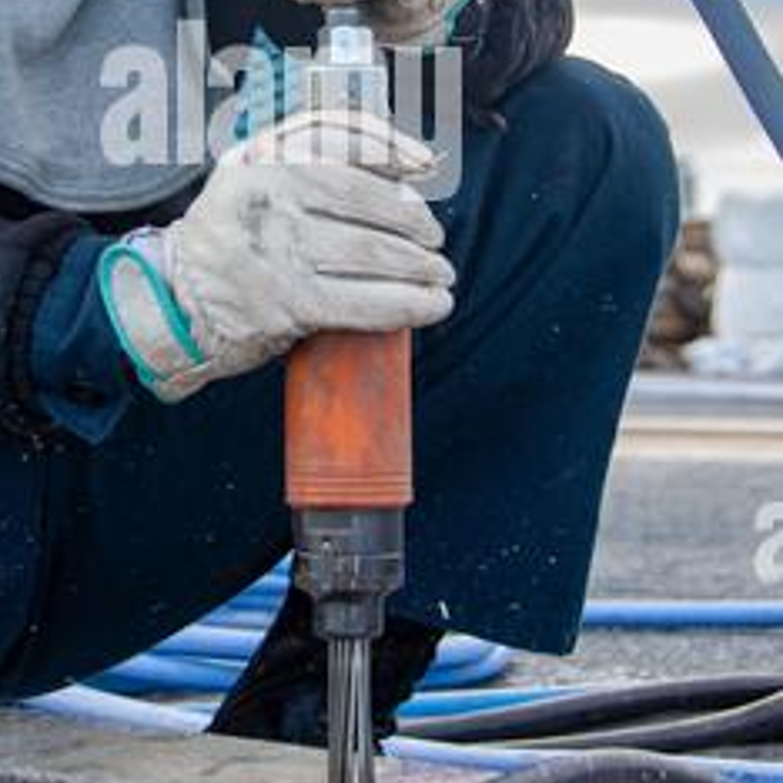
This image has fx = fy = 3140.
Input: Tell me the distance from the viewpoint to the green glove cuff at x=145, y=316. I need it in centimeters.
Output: I'd estimate 143.4 centimeters.
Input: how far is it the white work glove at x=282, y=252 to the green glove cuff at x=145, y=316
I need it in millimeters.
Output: Around 81 millimeters.
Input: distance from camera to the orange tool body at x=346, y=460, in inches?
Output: The depth is 54.2 inches.
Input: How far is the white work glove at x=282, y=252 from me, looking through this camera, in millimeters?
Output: It's roughly 1393 millimeters from the lens.
